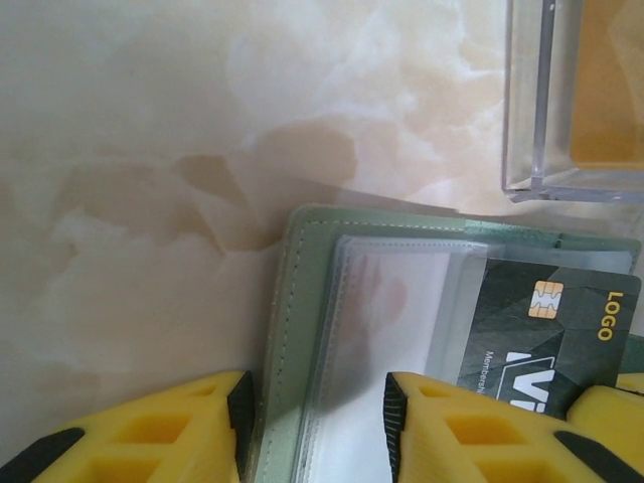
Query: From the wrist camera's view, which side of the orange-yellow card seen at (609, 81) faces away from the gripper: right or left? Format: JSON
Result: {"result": "right"}
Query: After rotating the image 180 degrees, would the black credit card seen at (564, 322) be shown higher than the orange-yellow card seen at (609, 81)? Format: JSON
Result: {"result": "yes"}
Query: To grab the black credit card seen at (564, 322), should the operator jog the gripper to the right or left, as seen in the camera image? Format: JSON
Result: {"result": "right"}
